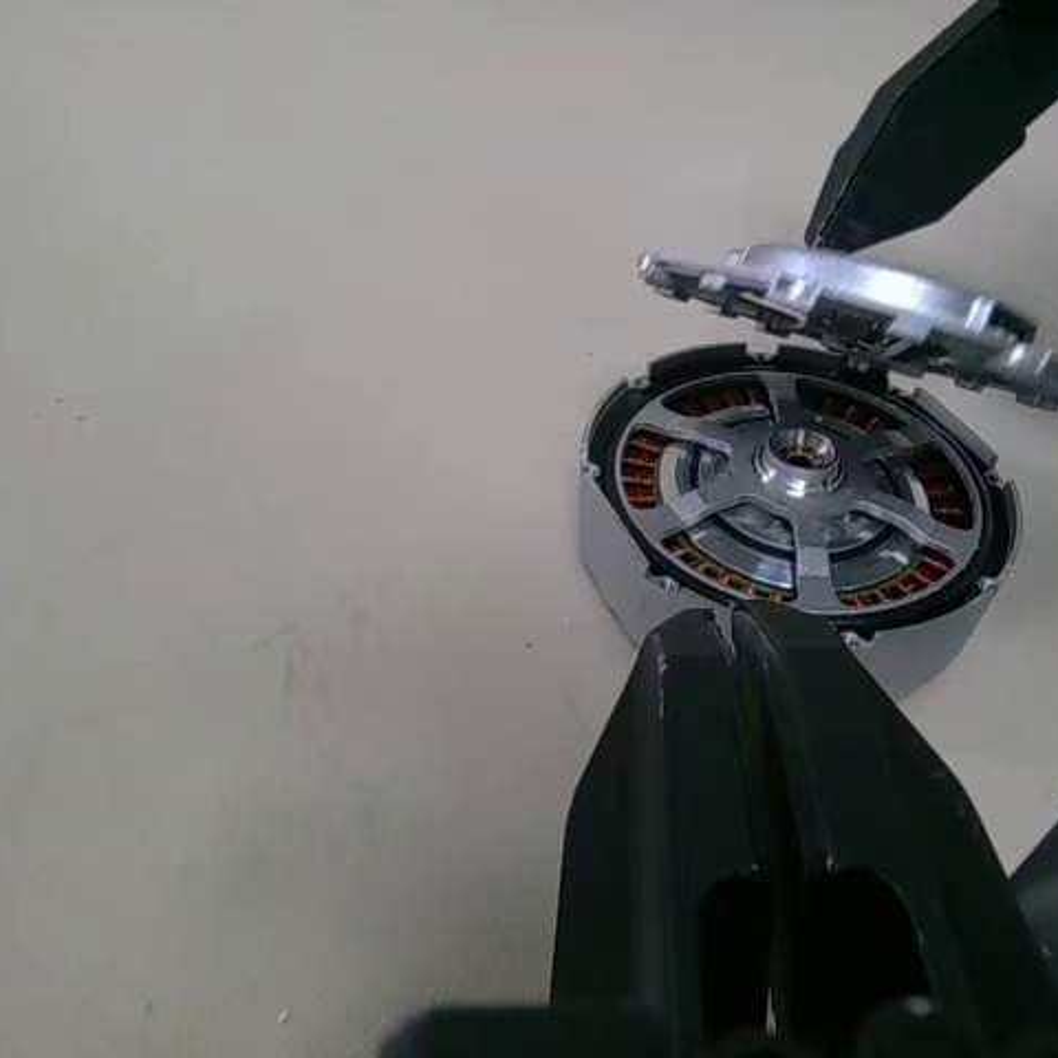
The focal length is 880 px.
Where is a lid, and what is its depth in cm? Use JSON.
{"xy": [876, 314], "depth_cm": 13.0}
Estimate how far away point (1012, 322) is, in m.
0.129
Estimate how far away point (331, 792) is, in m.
0.145
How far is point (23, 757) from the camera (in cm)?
14.2
